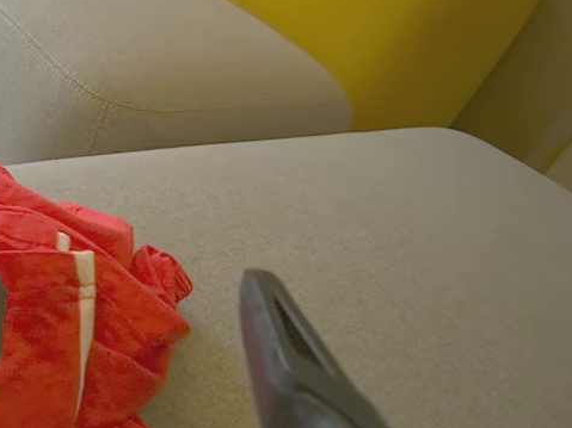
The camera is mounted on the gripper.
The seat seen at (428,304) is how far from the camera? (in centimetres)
About 46.8 centimetres
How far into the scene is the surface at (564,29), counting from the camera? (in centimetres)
About 115.4 centimetres
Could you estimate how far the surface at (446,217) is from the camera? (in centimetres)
About 60.6 centimetres
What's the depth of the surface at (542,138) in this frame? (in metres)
About 1.203 metres
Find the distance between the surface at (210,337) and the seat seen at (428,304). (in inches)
About 7.5 inches
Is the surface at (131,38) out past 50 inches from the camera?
No
